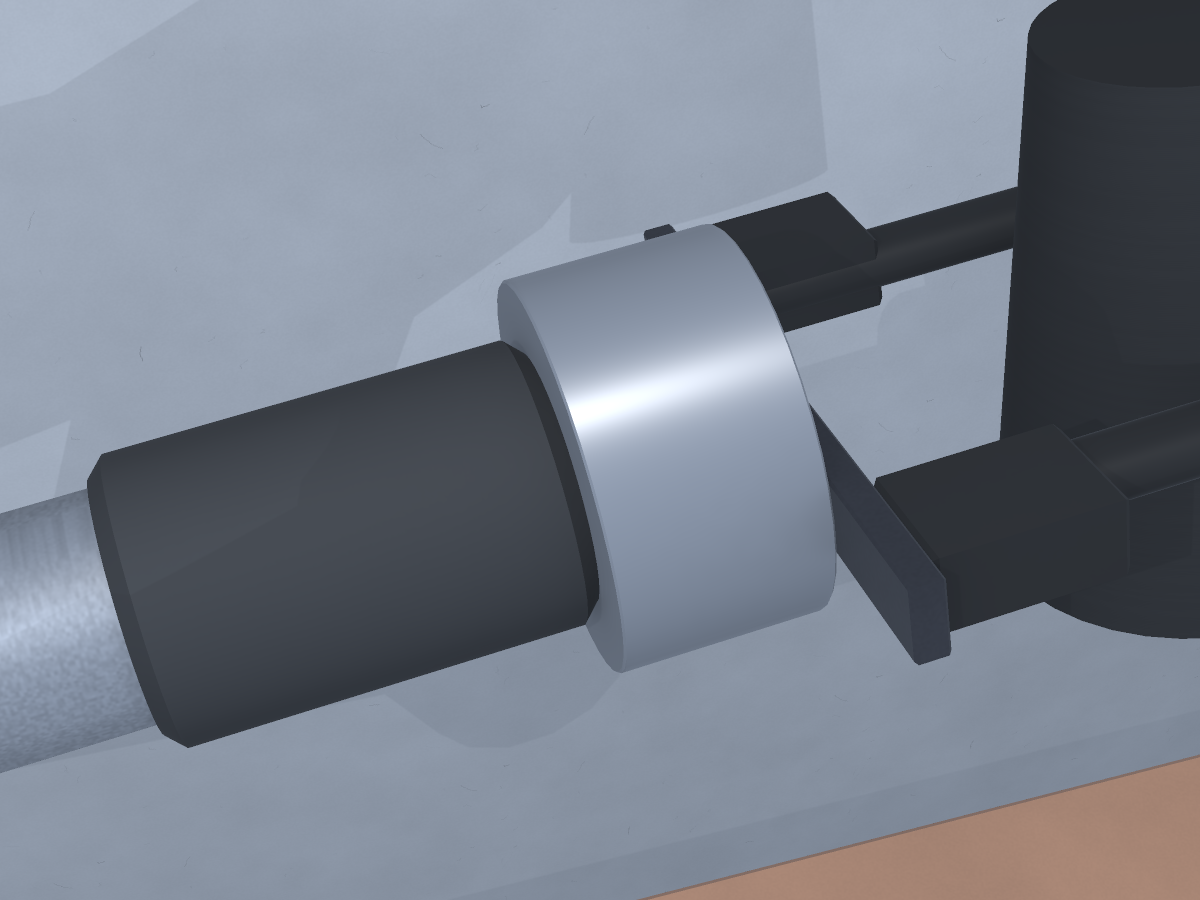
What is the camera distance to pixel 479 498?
1.023ft

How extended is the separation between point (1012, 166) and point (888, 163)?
4.4 cm

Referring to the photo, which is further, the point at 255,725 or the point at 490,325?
the point at 490,325

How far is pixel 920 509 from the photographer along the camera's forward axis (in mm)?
303

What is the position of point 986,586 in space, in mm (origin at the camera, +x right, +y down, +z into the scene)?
(58, 20, 298)

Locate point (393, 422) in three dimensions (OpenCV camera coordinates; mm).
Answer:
(-33, -4, 316)

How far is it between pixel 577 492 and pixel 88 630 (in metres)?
0.078

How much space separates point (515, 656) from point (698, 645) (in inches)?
15.48

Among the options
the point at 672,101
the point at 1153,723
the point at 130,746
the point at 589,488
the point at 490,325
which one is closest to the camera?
the point at 589,488

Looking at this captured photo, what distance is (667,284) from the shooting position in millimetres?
319

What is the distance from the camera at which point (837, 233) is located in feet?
1.248

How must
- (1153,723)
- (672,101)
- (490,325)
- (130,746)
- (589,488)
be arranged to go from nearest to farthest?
(589,488), (672,101), (490,325), (130,746), (1153,723)

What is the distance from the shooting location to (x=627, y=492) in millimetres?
306

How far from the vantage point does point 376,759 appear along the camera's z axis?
2.422 feet

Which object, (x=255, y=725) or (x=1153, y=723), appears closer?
(x=255, y=725)

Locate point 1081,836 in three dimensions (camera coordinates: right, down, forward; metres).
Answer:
(0.128, 0.103, 0.531)

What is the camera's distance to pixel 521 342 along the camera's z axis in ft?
1.096

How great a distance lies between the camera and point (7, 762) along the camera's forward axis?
1.035 ft

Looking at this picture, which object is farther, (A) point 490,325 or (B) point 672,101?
(A) point 490,325

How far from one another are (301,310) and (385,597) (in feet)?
0.913

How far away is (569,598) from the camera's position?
0.322 metres

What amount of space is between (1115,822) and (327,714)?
29.4cm
